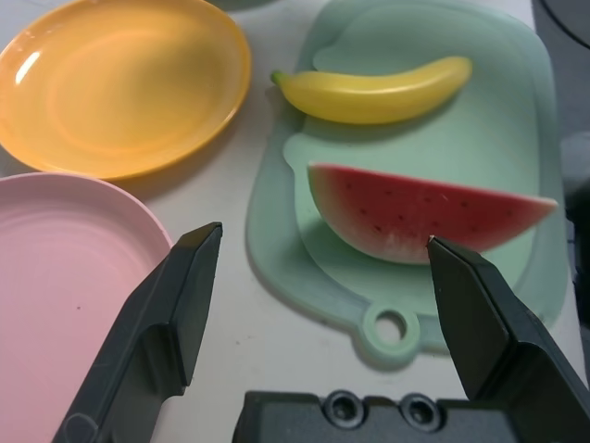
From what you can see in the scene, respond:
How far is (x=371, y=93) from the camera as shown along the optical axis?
10.71 inches

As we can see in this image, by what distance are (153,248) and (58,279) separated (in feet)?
0.210

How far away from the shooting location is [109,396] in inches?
2.49

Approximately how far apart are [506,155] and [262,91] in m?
0.202

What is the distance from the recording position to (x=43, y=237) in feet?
0.793

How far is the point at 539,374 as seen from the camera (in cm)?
7.5

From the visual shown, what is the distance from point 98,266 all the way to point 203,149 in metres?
0.113

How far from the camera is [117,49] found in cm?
32.4

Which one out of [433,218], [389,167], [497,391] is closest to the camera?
[497,391]

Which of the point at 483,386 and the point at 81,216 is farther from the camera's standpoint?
the point at 81,216

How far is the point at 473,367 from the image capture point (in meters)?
0.091

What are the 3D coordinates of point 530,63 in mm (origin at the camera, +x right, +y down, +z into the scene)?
(207, -139, 320)

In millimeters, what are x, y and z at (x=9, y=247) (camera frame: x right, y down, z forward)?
(-187, 17, 237)

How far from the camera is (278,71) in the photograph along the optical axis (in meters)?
0.298

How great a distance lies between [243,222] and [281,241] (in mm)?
31

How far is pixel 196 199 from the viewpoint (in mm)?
267

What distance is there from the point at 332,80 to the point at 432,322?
186 mm

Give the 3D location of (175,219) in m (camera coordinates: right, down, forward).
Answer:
(-0.085, -0.002, 0.260)

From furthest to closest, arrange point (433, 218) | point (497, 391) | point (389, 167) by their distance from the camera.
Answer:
point (389, 167), point (433, 218), point (497, 391)

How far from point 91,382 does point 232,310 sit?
17.0cm

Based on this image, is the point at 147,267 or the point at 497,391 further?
the point at 147,267

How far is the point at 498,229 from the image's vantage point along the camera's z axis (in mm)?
192
